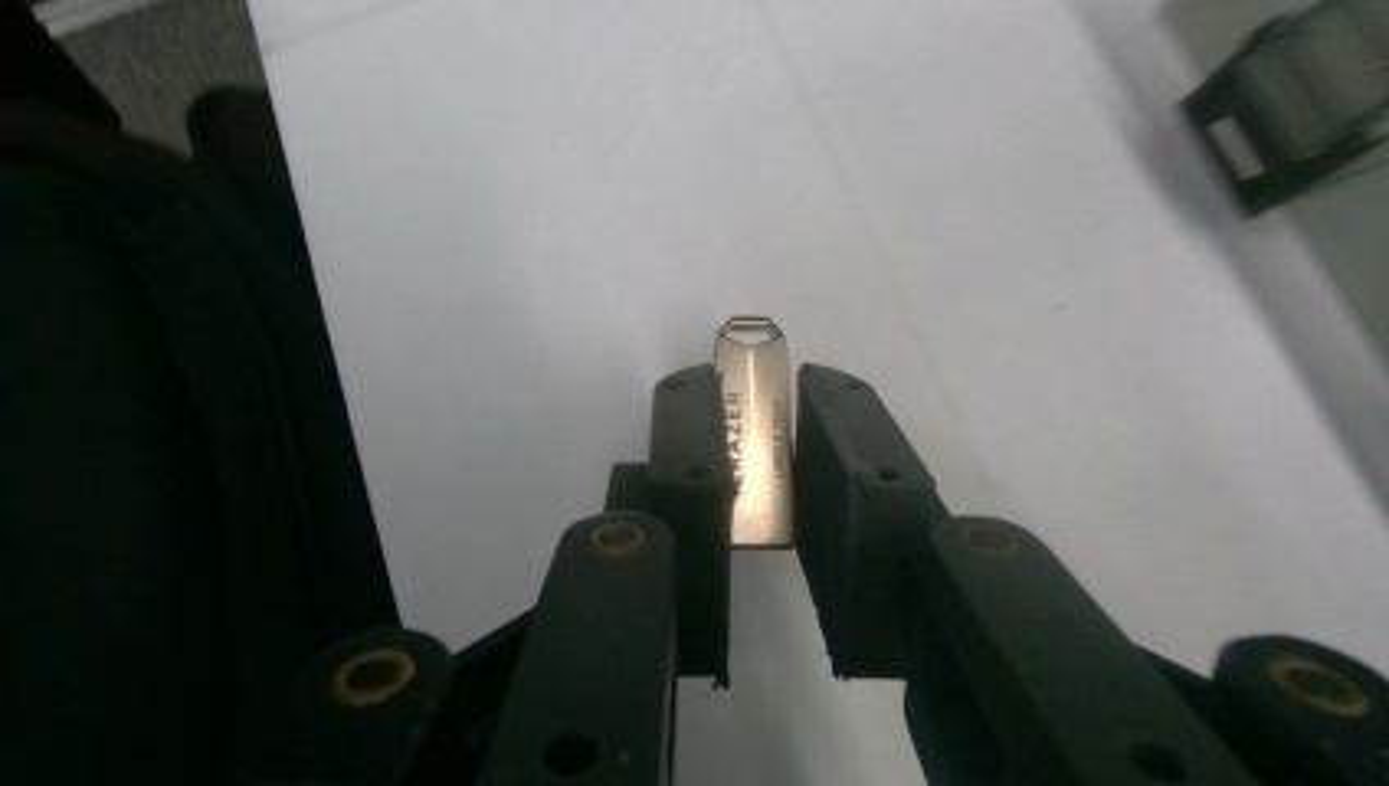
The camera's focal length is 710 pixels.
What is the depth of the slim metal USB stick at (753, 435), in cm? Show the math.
Real span ≈ 3.0 cm
Edges: (753, 319), (753, 545)
Span in the image = 545 − 319 = 226 px
Distance from the camera = focal length × real span ÷ span in the image = 710 × 3.0 ÷ 226 = 9.4 cm
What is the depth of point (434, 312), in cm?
14.2
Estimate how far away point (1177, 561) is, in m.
0.126
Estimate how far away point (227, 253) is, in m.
0.198
